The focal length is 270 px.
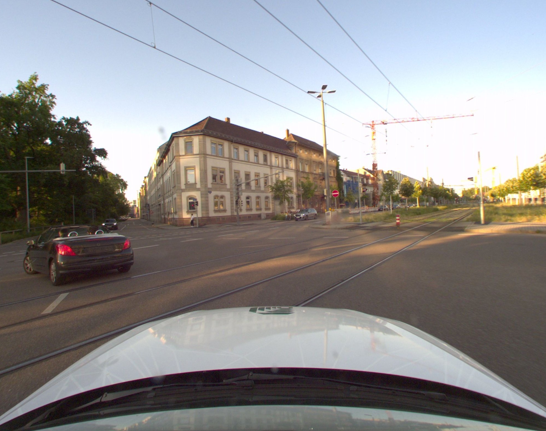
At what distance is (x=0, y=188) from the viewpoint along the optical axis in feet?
74.0

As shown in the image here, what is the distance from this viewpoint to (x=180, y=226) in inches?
1386

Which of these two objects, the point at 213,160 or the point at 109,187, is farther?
the point at 109,187

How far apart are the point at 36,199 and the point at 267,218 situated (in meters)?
32.8

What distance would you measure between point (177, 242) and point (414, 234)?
1215 centimetres

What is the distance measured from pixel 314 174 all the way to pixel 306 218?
25.3m

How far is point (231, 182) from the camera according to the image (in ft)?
127

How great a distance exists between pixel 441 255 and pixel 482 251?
145 centimetres

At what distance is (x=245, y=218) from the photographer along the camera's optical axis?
4131 cm

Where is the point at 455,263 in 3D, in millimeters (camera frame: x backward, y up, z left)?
(-6563, -1124, -4367)

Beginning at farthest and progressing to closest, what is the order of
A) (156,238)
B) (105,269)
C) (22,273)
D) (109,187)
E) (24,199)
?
(109,187), (24,199), (156,238), (22,273), (105,269)

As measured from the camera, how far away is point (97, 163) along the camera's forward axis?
116ft

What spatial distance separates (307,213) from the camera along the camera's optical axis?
121 ft

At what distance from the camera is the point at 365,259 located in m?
7.39

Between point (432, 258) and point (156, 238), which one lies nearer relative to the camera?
point (432, 258)

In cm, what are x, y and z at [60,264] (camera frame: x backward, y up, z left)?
(-575, -105, 464)

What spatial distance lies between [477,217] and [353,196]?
151 feet

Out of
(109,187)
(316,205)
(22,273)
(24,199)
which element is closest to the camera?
(22,273)

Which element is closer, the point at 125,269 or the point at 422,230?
the point at 125,269

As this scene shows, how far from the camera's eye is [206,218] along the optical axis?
35.0 metres

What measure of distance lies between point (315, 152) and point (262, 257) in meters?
55.1

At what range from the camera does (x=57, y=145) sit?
35.0 metres

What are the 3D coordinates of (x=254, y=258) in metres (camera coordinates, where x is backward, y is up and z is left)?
(-8.35, -1.32, 0.60)
